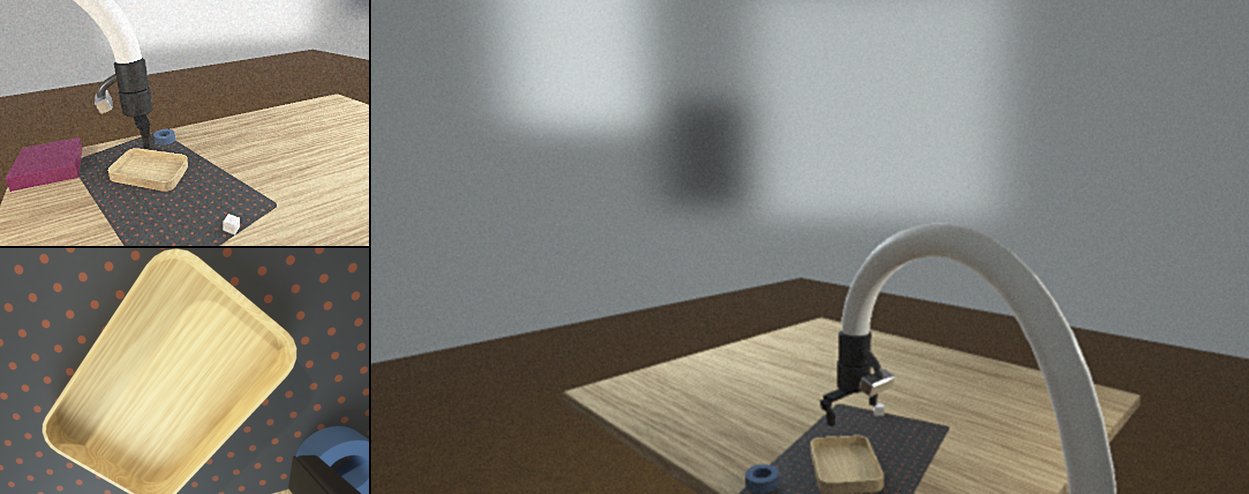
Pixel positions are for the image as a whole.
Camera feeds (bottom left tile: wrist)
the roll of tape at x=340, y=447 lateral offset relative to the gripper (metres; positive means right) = +0.137
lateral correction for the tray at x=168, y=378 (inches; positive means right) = +0.7
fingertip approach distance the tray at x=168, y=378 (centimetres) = 9.4
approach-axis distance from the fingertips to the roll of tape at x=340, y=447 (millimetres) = 80
